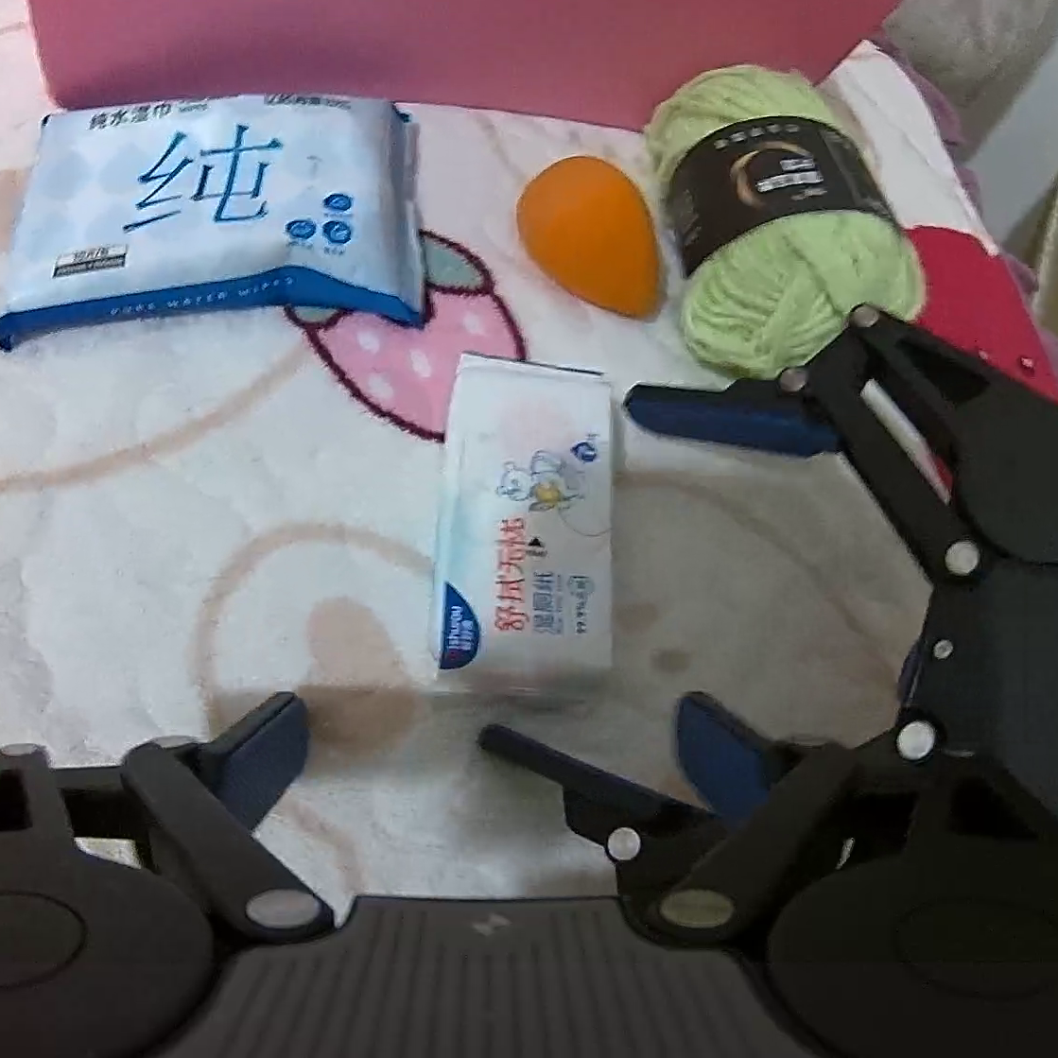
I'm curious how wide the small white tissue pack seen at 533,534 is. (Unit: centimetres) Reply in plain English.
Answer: The small white tissue pack seen at 533,534: about 4.2 cm.
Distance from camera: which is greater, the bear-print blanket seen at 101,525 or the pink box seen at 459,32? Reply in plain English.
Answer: The pink box is farther.
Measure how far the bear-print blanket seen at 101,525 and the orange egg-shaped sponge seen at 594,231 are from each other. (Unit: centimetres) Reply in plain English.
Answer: Looks like 15.2 cm.
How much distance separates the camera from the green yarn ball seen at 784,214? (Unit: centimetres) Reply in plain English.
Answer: Estimated at 16.9 cm.
